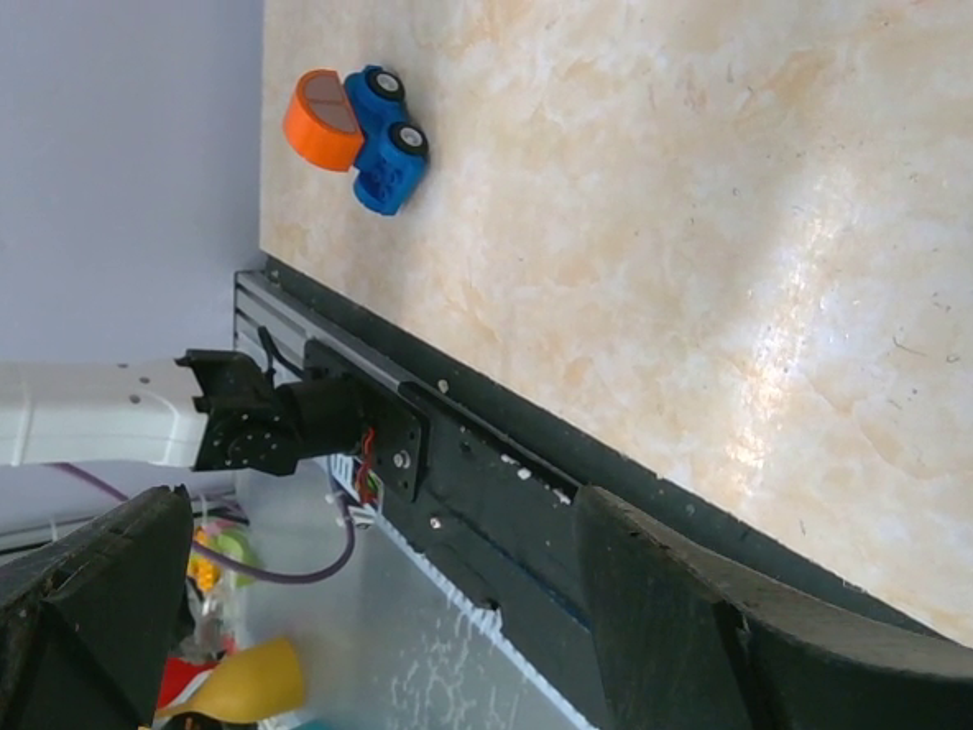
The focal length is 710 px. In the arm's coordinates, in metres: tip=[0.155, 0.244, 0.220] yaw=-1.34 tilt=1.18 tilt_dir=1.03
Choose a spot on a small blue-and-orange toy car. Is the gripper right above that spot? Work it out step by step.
Small blue-and-orange toy car: pixel (349, 124)
Going straight down, the gripper lands at: (882, 410)
Offset right in the image ~ -0.310 m
Offset up in the image ~ 0.145 m
Image right, in the arm's axes = (cos(yaw), sin(yaw)) = (cos(-1.34), sin(-1.34)) = (0.229, -0.973)
Image up, in the arm's axes = (-sin(yaw), cos(yaw)) = (0.973, 0.229)
Move = offset right * image right + offset up * image up = -0.310 * (0.229, -0.973) + 0.145 * (0.973, 0.229) = (0.070, 0.335) m
Goal = tip + move = (0.155, 0.244) + (0.070, 0.335) = (0.225, 0.579) m
Distance to move = sqrt(0.070**2 + 0.335**2) = 0.342 m
Lined up (within 0.02 m)? 0.342 >= 0.02, so no
